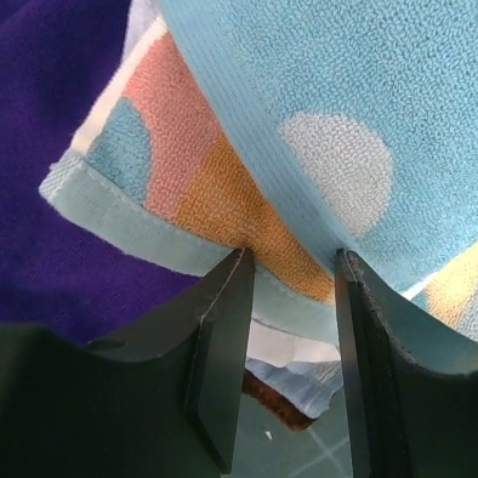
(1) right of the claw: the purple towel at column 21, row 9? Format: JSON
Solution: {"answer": false}
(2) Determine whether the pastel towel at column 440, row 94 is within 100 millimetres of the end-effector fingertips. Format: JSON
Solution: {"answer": true}
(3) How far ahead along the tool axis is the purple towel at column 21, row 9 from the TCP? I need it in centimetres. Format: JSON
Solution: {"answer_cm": 7.2}
